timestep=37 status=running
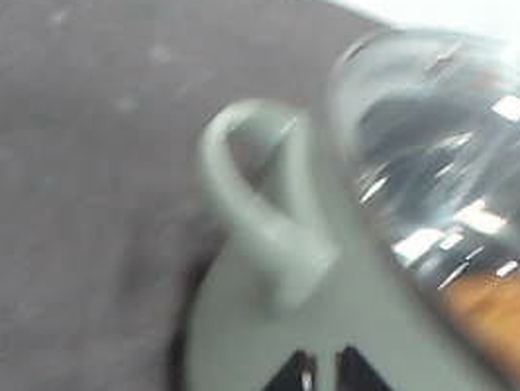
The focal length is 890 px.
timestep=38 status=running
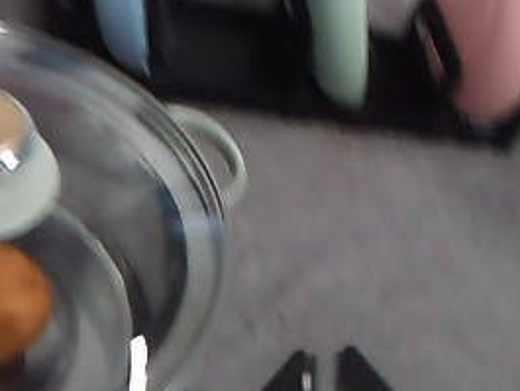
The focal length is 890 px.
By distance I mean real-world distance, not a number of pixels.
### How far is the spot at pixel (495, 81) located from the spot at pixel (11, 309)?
432 mm

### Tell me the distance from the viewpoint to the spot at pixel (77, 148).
489 mm

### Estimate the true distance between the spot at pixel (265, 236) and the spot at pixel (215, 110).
121 mm

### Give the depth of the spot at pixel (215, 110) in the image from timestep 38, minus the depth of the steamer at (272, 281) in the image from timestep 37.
413 mm

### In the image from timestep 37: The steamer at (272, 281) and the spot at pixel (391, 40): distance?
123 mm

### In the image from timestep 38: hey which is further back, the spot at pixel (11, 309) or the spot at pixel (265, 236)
the spot at pixel (265, 236)

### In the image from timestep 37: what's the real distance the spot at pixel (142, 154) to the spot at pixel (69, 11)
139 mm

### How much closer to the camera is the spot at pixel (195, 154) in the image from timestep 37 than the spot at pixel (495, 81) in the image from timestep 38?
193 mm

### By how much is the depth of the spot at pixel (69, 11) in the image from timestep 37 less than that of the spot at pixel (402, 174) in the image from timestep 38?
155 mm

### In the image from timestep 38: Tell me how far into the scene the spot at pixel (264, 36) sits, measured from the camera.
769 mm

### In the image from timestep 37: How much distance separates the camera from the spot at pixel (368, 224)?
255 mm

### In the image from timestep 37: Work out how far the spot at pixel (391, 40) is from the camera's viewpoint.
351 mm

